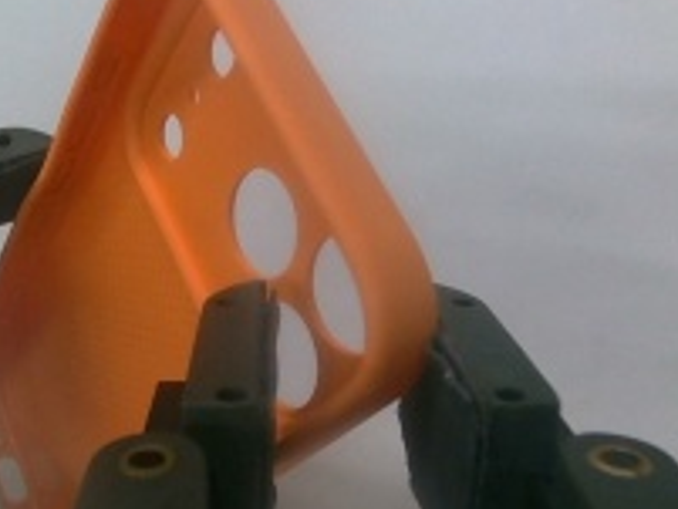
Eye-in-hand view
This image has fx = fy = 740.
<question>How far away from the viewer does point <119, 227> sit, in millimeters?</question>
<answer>142 mm</answer>
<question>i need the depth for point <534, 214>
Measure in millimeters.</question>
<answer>229 mm</answer>
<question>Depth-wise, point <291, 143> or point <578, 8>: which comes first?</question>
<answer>point <291, 143></answer>
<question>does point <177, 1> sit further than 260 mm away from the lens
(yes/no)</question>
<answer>no</answer>
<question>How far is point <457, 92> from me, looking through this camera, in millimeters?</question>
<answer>265 mm</answer>
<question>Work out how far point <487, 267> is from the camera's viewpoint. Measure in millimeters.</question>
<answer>225 mm</answer>
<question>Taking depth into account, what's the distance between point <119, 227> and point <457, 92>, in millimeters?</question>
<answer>157 mm</answer>
